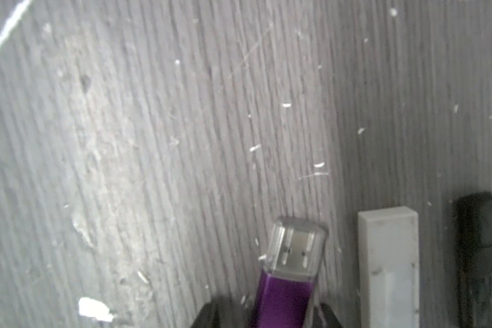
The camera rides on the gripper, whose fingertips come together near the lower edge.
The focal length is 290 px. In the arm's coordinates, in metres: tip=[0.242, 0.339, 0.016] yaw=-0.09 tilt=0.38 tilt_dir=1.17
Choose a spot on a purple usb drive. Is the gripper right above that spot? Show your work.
Purple usb drive: at (278, 320)
Going straight down, the gripper lands at: (273, 317)
Error right in the picture ≈ 0.001 m
Error up in the picture ≈ 0.001 m
Picture right, in the arm's axes = (cos(yaw), sin(yaw)) = (cos(-0.09), sin(-0.09)) = (0.996, -0.090)
Picture up, in the arm's axes = (-sin(yaw), cos(yaw)) = (0.090, 0.996)
Move = error right * picture right + error up * picture up = 0.001 * (0.996, -0.090) + 0.001 * (0.090, 0.996) = (0.001, 0.001) m
Goal = tip + move = (0.242, 0.339) + (0.001, 0.001) = (0.243, 0.340) m
Length of the move = sqrt(0.001^2 + 0.001^2) = 0.001 m
Lined up (within 0.02 m)? 0.001 < 0.02, so yes
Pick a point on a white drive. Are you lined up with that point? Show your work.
White drive: at (391, 293)
Going straight down, the gripper lands at: (273, 317)
Error right in the picture ≈ 0.037 m
Error up in the picture ≈ 0.008 m
Picture right, in the arm's axes = (cos(yaw), sin(yaw)) = (cos(-0.09), sin(-0.09)) = (0.996, -0.090)
Picture up, in the arm's axes = (-sin(yaw), cos(yaw)) = (0.090, 0.996)
Move = error right * picture right + error up * picture up = 0.037 * (0.996, -0.090) + 0.008 * (0.090, 0.996) = (0.038, 0.005) m
Goal = tip + move = (0.242, 0.339) + (0.038, 0.005) = (0.280, 0.344) m
Length of the move = sqrt(0.038^2 + 0.005^2) = 0.038 m
Lined up (within 0.02 m)? 0.038 >= 0.02, so no
